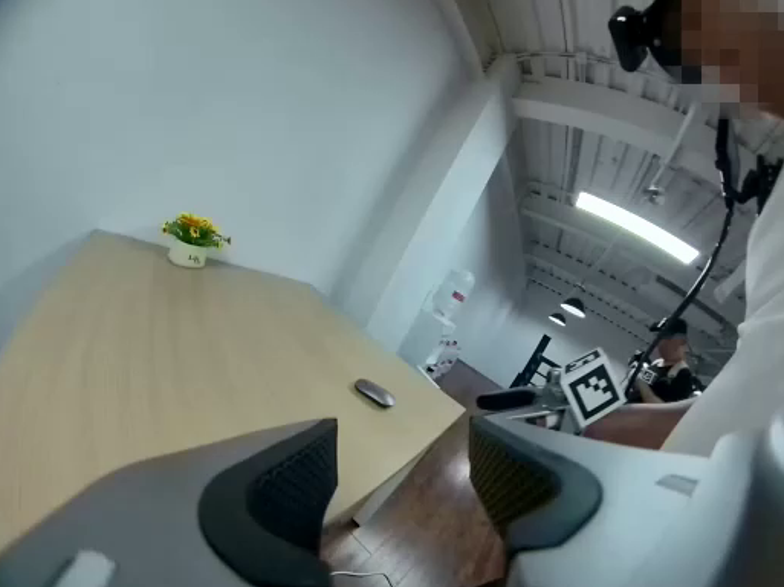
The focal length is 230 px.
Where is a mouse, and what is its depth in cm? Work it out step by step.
Position in the image: (373, 395)
Edge pixels: (355, 380), (393, 405)
Apparent span = √((393 - 355)² + (405 - 380)²) = 45 px
Physical span ≈ 11.1 cm
Distance = focal length · physical span / apparent span = 230 · 11.1 / 45 = 56.7 cm
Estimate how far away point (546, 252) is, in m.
3.657
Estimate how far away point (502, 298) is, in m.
4.150
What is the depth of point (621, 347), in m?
3.499
